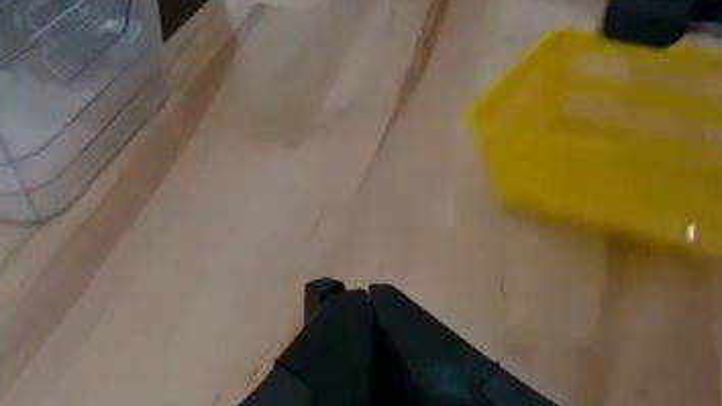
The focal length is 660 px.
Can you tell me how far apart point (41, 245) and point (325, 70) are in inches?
8.76

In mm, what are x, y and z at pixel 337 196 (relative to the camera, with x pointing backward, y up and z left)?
(-379, 3, 14)

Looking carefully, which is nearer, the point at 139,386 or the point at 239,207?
the point at 139,386

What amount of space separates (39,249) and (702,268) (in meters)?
0.349

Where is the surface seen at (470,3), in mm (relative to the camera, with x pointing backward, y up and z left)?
(-536, 160, -86)

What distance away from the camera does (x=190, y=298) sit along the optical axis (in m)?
0.327

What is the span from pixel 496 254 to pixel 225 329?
14.6 cm

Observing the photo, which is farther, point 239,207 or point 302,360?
point 239,207

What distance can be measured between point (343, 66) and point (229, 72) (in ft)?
0.265

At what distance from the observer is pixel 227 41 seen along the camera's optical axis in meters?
0.489

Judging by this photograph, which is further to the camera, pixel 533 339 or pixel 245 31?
pixel 245 31

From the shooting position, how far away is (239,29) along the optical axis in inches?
19.70

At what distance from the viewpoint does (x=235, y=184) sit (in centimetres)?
38.4

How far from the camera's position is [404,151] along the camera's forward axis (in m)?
0.406

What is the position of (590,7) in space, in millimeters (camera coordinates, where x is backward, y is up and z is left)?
(-533, 154, -179)

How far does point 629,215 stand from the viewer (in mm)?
337

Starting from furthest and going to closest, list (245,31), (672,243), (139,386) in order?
(245,31)
(672,243)
(139,386)

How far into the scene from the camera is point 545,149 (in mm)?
332

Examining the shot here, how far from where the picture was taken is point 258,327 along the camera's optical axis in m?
0.317

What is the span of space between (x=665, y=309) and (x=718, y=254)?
0.037 m

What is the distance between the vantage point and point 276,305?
0.326 m

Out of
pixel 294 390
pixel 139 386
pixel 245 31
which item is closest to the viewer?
pixel 294 390

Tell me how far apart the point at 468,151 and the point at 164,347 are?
0.213m
